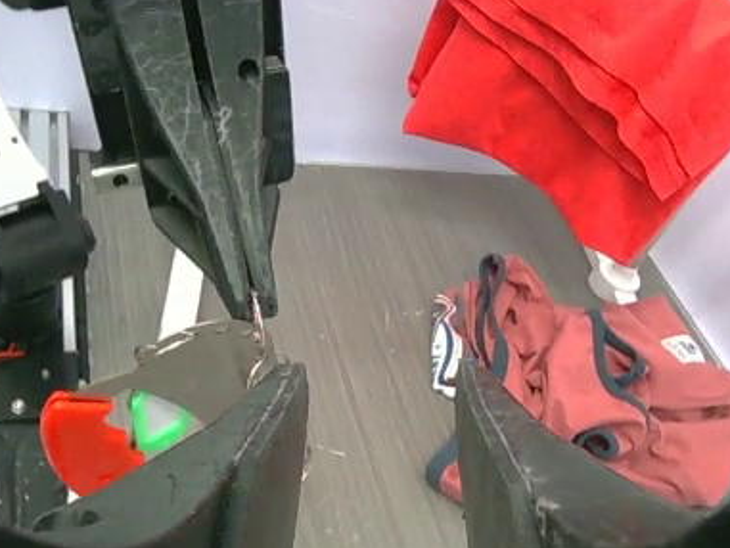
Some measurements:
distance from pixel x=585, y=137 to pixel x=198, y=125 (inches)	21.6
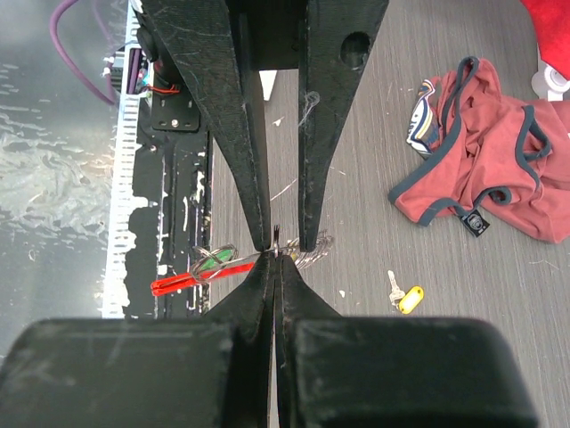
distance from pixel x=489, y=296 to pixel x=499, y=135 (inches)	9.9
